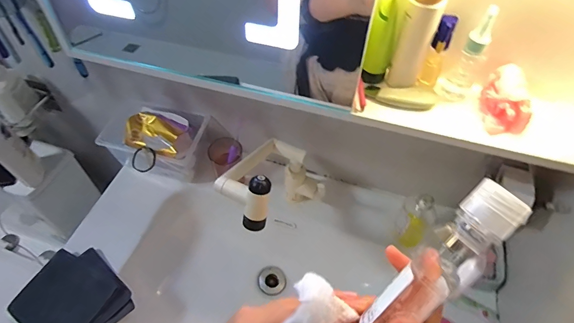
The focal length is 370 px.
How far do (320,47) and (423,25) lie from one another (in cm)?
46.9

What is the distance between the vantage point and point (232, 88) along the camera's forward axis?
0.535 m

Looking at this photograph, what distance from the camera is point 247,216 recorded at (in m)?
0.550

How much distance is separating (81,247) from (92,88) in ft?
1.762

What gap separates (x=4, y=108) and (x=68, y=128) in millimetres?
304

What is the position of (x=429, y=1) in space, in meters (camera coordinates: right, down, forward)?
(0.158, -0.178, 0.414)

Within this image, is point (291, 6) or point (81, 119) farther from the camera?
point (81, 119)

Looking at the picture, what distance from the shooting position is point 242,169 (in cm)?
61.1

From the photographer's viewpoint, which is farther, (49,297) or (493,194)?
(49,297)

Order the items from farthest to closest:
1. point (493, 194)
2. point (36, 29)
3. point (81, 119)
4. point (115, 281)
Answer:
point (81, 119) > point (115, 281) > point (36, 29) > point (493, 194)

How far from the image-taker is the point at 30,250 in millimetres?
1152

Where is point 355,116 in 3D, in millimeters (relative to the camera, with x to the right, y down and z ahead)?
(89, -60, 487)

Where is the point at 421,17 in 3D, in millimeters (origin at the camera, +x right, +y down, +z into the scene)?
(153, -166, 426)

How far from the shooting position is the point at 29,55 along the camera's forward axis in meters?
0.869

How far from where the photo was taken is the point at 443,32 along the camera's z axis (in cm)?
44.5

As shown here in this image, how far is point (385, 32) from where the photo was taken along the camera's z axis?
450mm

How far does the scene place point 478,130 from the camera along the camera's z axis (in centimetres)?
47.2

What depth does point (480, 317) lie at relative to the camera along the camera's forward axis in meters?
0.664

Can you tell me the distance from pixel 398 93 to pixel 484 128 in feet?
0.365

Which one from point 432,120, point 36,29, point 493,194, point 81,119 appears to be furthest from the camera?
point 81,119

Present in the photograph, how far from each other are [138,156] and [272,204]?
0.299 metres

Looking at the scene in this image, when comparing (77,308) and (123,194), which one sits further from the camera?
(123,194)

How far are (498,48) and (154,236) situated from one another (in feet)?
2.299
